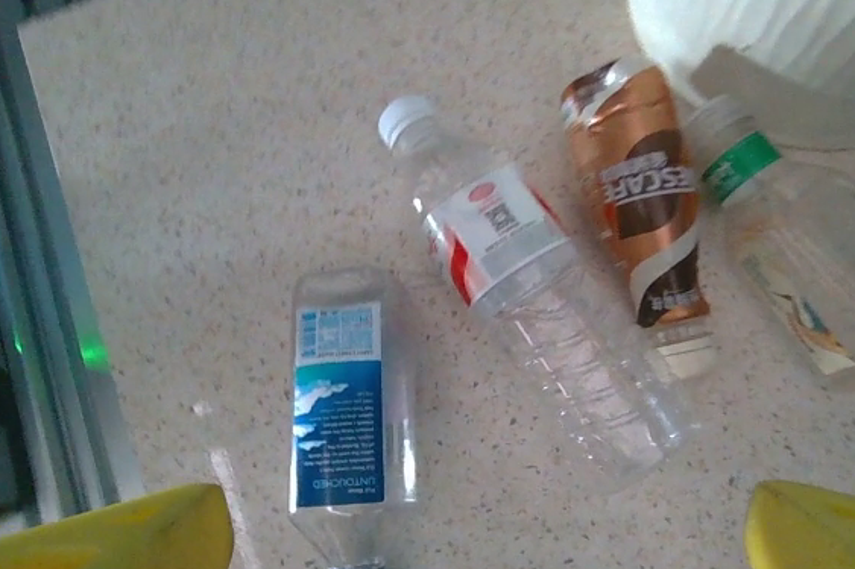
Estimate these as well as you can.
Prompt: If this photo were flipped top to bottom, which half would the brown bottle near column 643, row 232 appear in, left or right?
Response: right

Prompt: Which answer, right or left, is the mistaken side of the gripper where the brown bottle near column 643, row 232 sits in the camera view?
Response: left

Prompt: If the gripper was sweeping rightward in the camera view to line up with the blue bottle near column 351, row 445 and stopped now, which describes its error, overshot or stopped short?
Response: overshot

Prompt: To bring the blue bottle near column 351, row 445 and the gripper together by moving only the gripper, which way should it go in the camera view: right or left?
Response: left

